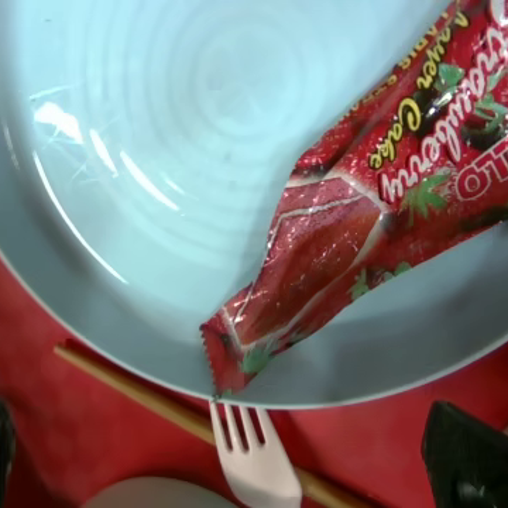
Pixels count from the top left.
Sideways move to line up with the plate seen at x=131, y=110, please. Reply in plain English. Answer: The arm's lateral step to align the jaws with the plate seen at x=131, y=110 is 27 mm to the left.
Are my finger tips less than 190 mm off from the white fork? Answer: yes
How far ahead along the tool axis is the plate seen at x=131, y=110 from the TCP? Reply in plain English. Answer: The axial distance from the jaws to the plate seen at x=131, y=110 is 74 mm.
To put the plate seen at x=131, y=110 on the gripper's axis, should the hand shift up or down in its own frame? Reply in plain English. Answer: To aim directly at the plate seen at x=131, y=110, the end effector must shift, in its own frame, up.
